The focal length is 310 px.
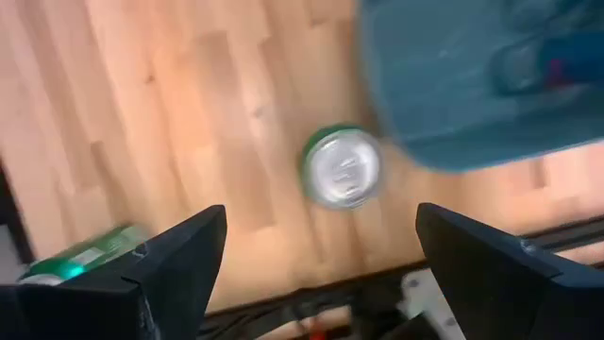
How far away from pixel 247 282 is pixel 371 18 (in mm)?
318

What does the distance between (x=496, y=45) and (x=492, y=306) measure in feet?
1.11

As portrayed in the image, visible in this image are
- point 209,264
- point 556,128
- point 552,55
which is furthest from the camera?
point 552,55

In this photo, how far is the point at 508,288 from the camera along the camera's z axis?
6.8 cm

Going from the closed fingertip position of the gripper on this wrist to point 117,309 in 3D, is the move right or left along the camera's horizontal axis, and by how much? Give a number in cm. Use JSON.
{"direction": "left", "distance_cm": 4.1}

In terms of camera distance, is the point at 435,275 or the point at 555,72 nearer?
the point at 435,275

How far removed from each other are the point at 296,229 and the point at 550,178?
292mm

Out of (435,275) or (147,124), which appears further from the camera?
(147,124)

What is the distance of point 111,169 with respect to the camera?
33.6 centimetres

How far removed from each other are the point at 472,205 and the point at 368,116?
0.16 meters

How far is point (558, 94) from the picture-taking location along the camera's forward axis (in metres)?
0.32

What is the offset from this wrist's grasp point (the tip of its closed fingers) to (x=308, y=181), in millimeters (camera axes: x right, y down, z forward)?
(-5, -10, 109)

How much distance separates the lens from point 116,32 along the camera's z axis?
320mm

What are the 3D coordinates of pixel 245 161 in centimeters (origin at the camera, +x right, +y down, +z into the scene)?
(-6.0, -0.9, 33.7)

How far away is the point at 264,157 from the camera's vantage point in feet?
1.10

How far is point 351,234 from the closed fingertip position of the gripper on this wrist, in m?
0.25

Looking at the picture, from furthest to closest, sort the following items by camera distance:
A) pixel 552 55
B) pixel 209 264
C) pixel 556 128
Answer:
pixel 552 55
pixel 556 128
pixel 209 264

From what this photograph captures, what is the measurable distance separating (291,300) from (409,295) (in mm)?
129

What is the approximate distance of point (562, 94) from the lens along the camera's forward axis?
324 mm

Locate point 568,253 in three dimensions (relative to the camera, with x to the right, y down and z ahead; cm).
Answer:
(30.5, 9.6, 34.6)

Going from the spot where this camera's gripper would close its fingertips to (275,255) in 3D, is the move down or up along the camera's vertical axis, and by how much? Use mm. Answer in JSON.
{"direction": "down", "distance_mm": 79}

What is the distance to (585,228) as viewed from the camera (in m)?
0.34

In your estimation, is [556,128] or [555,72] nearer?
[556,128]

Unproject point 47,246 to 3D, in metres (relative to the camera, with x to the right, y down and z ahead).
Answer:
(-0.288, 0.087, 0.346)

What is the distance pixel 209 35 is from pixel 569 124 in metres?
0.35

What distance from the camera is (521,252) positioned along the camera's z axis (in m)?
0.07

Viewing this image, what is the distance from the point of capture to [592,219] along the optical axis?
0.35 meters
